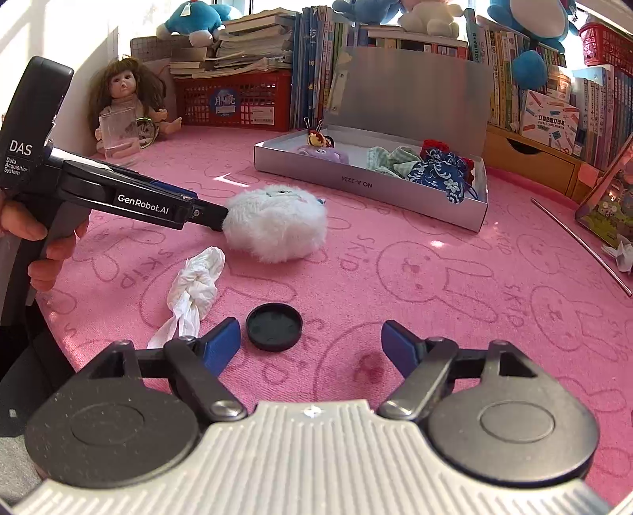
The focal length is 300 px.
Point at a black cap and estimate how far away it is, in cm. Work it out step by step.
Pixel: (273, 326)
Opposite edges: (246, 327), (302, 327)
Apparent span = 302 − 246 = 56 px
True span ≈ 3.3 cm
Depth = focal length × true span ÷ apparent span = 300 × 3.3 ÷ 56 = 17.7 cm
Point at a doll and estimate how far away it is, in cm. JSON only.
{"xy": [126, 84], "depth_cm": 47.7}
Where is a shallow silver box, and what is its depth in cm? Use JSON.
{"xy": [390, 99], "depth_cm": 49.5}
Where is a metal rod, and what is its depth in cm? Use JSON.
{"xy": [535, 201], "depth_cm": 37.7}
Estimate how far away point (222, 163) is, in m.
0.422
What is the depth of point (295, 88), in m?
0.570
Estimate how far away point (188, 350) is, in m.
0.080
